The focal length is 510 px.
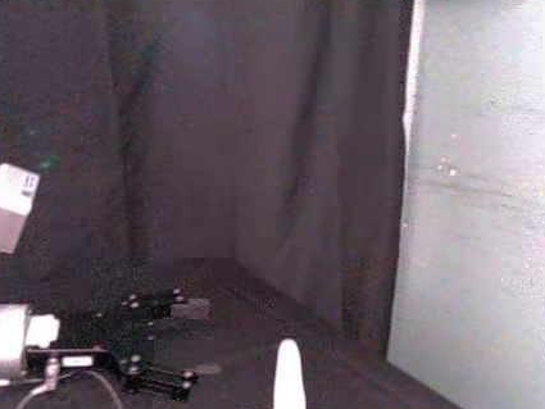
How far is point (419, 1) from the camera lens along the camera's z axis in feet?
2.852

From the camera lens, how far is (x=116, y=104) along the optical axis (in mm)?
793

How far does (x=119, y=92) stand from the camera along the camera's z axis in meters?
0.792

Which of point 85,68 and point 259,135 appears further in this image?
point 259,135

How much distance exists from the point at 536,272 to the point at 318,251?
1.217ft

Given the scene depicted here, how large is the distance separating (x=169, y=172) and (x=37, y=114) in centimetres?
22.4

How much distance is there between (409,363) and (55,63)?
81.5 cm

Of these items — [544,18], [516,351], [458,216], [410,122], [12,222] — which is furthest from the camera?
[410,122]

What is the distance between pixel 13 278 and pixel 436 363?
752 millimetres

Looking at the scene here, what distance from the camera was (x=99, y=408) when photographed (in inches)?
19.33

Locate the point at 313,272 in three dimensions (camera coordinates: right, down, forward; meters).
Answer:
(0.078, 0.132, 0.974)

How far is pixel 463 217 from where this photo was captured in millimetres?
846

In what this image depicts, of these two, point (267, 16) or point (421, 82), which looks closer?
point (267, 16)

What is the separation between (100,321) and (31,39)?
50.2 cm

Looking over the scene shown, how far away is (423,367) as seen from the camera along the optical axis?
94.4 centimetres

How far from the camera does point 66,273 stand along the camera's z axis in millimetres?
830

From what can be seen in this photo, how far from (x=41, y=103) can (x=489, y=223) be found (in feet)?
2.340

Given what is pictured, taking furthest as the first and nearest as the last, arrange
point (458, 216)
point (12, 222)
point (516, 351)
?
point (458, 216) > point (516, 351) > point (12, 222)

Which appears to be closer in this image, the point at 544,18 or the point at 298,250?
the point at 544,18

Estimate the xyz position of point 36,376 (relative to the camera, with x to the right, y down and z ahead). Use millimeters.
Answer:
(-189, 137, 387)

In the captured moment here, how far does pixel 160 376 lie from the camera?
0.381 m

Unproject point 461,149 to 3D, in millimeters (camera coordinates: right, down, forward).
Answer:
(306, -89, 841)

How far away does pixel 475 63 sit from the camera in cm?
80.5
